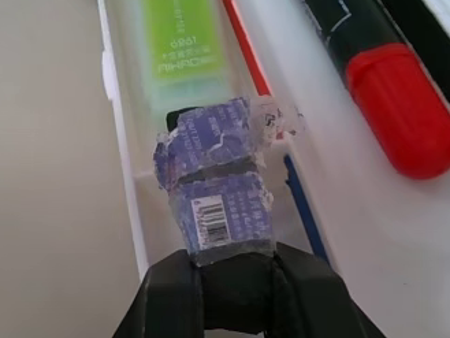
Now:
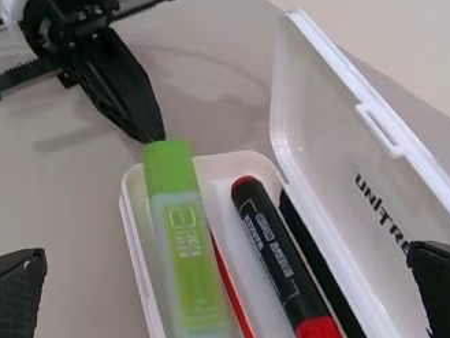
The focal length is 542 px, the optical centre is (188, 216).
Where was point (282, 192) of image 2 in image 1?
out of view
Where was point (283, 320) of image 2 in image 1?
[330, 74]
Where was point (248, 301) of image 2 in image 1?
[274, 54]
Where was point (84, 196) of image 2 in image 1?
out of view
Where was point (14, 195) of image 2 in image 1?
out of view
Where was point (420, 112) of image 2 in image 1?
out of view
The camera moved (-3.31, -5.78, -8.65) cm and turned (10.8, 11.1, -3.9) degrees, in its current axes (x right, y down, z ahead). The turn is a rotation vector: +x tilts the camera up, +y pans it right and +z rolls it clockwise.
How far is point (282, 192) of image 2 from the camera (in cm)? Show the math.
In image 1: out of view, so can't triangulate
Depth ≈ 29.8 cm
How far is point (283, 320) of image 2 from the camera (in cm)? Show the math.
In image 1: (330, 74)
Lens distortion: small
Without the rotation = (330, 74) rotated by (-10.8, -11.1, 3.9) degrees = (225, 188)
Parallax in y = 188 - 320 = -132 px
Pixels from centre = 188 - 216 = -28 px
Depth = (focal length * move down - pixels from centre * move ahead) / parallax = (542 * (-5.78) - (-28) * (-8.65)) / (-132) = (-3132.76 - 242.2) / (-132) = -3374.96 / (-132) = 25.6 cm
